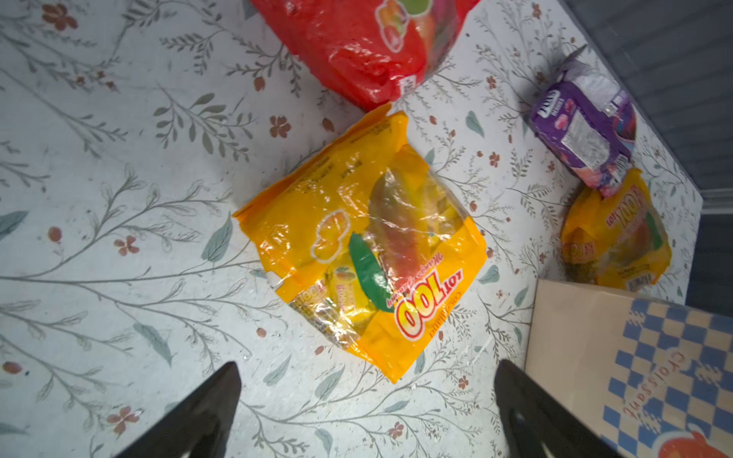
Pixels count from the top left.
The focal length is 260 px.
Q: To tow the bag near (630, 358) toward the nearer side edge of the picture, do you pull it right?
A: Yes
Q: To stop the yellow packet near (617, 252) from being pushed sideways into the yellow-orange snack packet near (367, 239), which side of the yellow packet near (617, 252) should a stopper go on, right or left, as the camera sees it?
A: Left
Q: If the robot visits the yellow-orange snack packet near (367, 239) first and then the yellow packet near (617, 252), which way does it travel between them, left or right?
A: Right
Q: Which of the yellow-orange snack packet near (367, 239) or the yellow packet near (617, 252) could a straight wire from the camera reach only using the longer length?
A: The yellow packet
Q: Suppose a person claims the yellow-orange snack packet near (367, 239) is farther from the lens than the yellow packet near (617, 252). Is that person right or wrong?
A: Wrong
